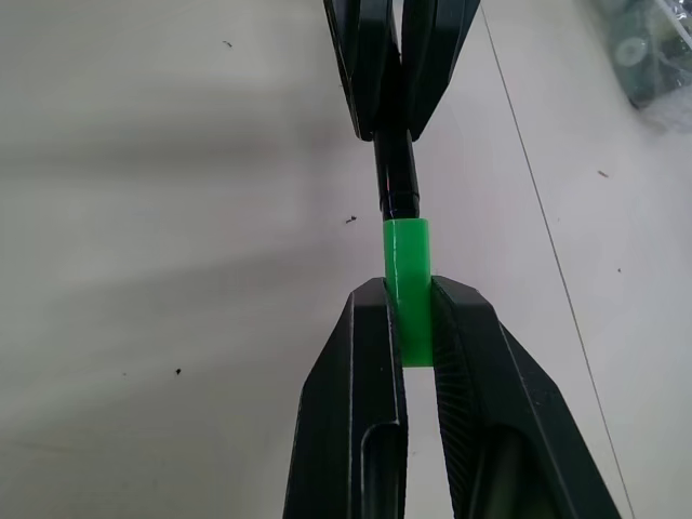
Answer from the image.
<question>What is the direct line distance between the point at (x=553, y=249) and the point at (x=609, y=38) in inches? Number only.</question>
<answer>10.1</answer>
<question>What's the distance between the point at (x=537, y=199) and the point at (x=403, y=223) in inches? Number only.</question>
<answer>7.3</answer>
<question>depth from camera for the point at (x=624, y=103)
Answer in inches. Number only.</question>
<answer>14.4</answer>
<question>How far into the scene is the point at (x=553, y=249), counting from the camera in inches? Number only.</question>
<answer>9.8</answer>
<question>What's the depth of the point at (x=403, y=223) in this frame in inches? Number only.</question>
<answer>3.9</answer>
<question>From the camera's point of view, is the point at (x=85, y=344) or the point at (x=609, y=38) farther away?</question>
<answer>point at (x=609, y=38)</answer>
